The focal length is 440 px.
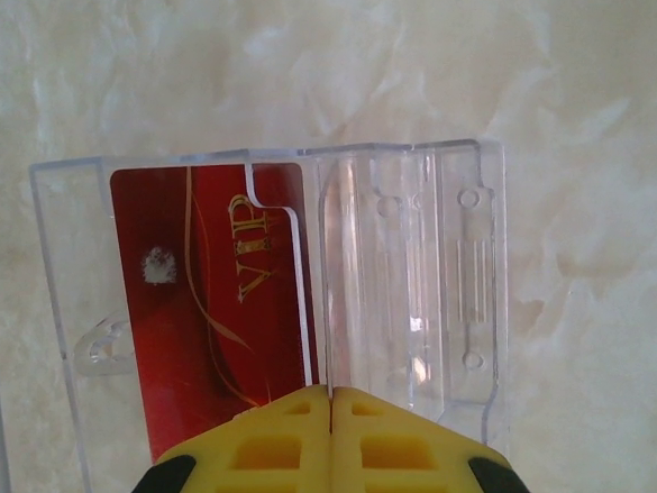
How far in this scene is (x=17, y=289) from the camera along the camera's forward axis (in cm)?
27.8

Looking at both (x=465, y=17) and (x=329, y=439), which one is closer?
(x=329, y=439)

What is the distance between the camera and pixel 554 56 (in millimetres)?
142

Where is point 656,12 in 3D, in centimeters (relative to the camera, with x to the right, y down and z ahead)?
(9.7, -6.9, 12.9)

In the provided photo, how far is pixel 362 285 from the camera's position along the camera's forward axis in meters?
0.178

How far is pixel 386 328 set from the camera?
0.584ft

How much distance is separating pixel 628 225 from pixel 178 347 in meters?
0.142

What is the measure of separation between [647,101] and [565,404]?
0.105 m

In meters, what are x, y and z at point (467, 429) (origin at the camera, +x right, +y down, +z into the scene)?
(0.055, 0.073, 0.174)

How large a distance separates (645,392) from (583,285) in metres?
0.041

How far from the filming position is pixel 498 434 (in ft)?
0.555

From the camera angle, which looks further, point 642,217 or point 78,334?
point 78,334

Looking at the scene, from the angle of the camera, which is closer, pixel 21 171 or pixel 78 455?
pixel 21 171

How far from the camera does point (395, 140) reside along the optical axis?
16.6cm

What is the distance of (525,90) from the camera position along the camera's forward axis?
0.481 ft

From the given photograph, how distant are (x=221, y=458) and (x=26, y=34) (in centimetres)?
27.0

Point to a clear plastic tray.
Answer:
(426, 268)

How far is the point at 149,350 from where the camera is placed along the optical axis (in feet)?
0.383
